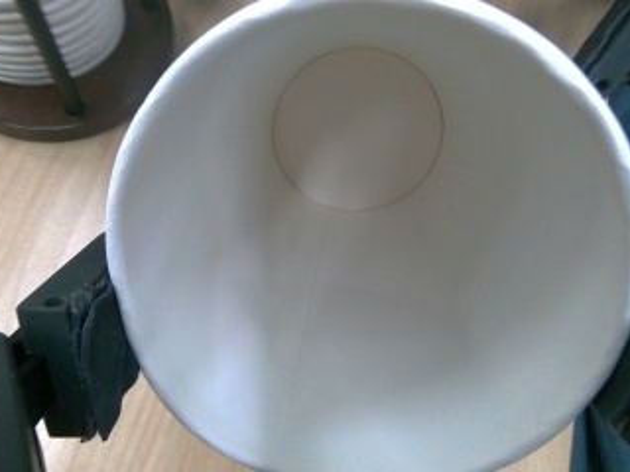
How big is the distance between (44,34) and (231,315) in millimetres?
110

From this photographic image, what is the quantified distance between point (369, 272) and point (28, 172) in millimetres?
149

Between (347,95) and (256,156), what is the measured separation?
3.5 centimetres

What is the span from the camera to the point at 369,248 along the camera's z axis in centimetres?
13.4

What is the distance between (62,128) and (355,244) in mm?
131

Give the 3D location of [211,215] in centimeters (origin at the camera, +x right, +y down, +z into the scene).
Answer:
(-2.4, -0.5, 9.7)

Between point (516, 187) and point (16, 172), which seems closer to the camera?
point (516, 187)

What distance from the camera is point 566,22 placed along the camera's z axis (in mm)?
281

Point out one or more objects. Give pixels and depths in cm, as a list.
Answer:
- cup [369, 244]: 13.6 cm

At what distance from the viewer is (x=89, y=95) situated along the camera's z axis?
0.177 m

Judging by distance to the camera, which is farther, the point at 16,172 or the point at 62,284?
the point at 16,172

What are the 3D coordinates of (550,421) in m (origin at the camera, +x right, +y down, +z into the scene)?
(0.040, 0.031, 0.074)

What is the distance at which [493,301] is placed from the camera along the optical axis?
0.093 m

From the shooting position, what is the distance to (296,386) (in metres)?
0.092

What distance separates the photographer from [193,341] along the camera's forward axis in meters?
0.085

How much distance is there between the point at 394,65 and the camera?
0.126 meters

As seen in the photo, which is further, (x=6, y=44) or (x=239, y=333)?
(x=6, y=44)

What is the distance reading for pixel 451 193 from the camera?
123mm
